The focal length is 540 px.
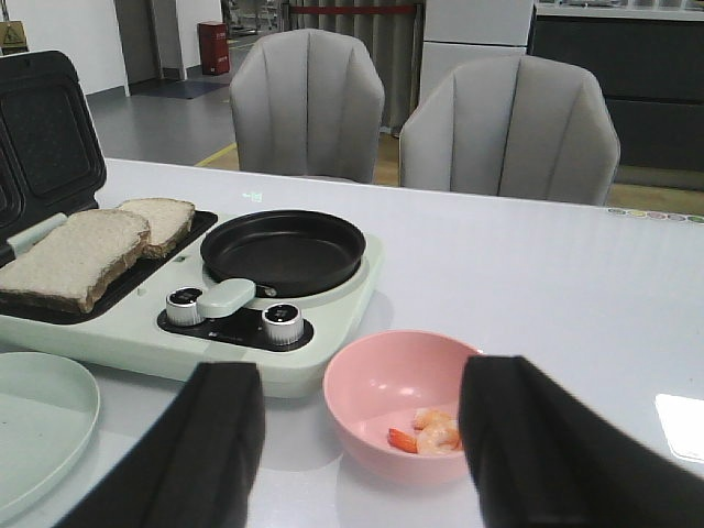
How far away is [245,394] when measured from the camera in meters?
0.088

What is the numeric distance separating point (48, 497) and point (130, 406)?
9.0 cm

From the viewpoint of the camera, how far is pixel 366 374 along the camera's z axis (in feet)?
1.396

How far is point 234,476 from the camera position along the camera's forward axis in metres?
0.077

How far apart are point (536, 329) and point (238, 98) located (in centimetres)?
135.6

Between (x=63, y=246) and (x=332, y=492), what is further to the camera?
(x=63, y=246)

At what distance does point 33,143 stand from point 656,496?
0.657 m

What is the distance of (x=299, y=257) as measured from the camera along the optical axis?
56.4 cm

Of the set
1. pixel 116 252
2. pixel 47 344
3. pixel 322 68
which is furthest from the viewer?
pixel 322 68

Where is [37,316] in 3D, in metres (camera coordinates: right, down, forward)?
(-0.259, 0.054, 0.456)

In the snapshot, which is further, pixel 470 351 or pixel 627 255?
pixel 627 255

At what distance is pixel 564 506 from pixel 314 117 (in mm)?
1785

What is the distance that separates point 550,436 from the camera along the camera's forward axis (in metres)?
0.080

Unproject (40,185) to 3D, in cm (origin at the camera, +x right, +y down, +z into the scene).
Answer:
(-33.3, -7.1, 59.0)

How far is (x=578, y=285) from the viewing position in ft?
2.082

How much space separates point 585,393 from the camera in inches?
18.45

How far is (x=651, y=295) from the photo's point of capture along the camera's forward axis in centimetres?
61.9

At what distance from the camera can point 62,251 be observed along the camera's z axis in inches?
20.06

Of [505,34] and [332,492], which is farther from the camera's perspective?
[505,34]

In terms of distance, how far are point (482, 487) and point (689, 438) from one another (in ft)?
1.409

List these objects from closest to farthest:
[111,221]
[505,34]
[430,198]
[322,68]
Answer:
[111,221] < [430,198] < [322,68] < [505,34]

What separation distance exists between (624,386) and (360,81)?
1.375 meters

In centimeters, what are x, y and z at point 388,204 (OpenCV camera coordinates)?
(6.2, -7.4, 84.9)
